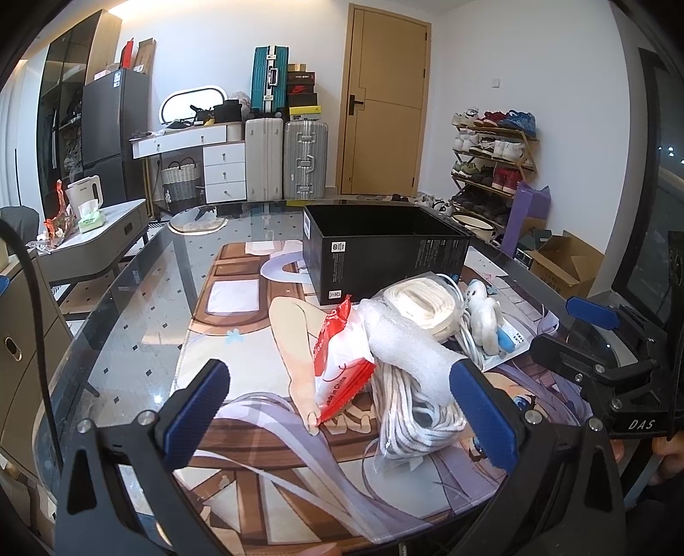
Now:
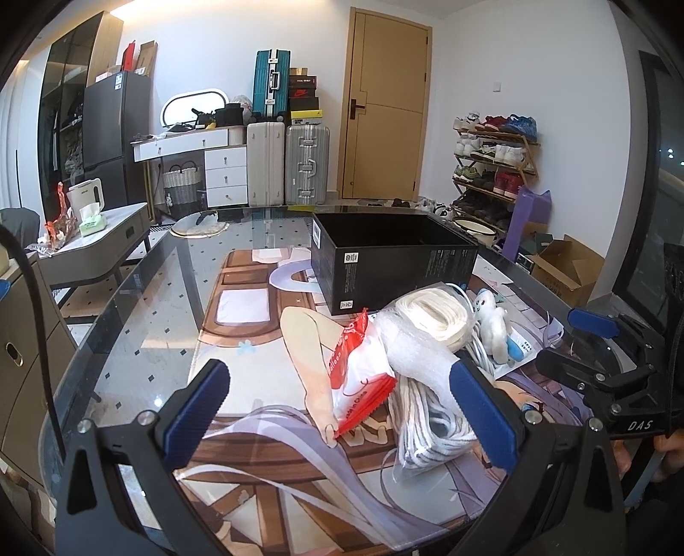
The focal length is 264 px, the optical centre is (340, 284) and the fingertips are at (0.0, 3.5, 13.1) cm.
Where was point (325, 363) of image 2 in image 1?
[311, 351]
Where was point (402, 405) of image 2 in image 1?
[385, 394]
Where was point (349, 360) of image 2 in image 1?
[329, 346]
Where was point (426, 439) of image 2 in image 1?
[408, 429]
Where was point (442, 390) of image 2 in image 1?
[424, 378]
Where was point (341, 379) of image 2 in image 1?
[323, 365]
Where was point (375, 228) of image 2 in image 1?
[365, 219]
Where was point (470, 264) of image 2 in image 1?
[461, 255]
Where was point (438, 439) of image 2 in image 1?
[421, 429]
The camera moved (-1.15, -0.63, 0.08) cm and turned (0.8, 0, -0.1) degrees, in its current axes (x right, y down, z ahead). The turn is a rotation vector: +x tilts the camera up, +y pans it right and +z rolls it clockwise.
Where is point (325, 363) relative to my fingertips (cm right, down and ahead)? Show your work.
Same point in image 1: (311, 351)
Lens distortion: small
Without the rotation = (311, 351) rotated by (-0.8, 0, 0.1) degrees = (311, 355)
Disparity in x = 311 - 325 = -14 px
Pixels from centre = 311 - 340 = -29 px
Depth = (focal length * move right - pixels from centre * move ahead) / disparity = (264 * (-1.15) - (-29) * 0.08) / (-14) = (-303.6 - (-2.32)) / (-14) = -301.28 / (-14) = 21.5 cm
Right of the camera ~ -1.3 cm
Down from the camera ~ 6.7 cm
Offset = (right, down, depth) - fingertips = (-1.3, 6.7, 21.5) - (0.0, 3.5, 13.1) = (-1.3, 3.2, 8.4) cm
If I closed now, would that point be between the fingertips? no
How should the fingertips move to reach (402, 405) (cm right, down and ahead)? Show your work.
Same point in image 1: (385, 394)
Lens distortion: too large to triangulate
Depth by eye ~ 15.3 cm
Right of the camera ~ 3.9 cm
Down from the camera ~ 7.7 cm
Offset = (right, down, depth) - fingertips = (3.9, 7.7, 15.3) - (0.0, 3.5, 13.1) = (3.9, 4.2, 2.2) cm
If I closed now, would that point be between the fingertips? no
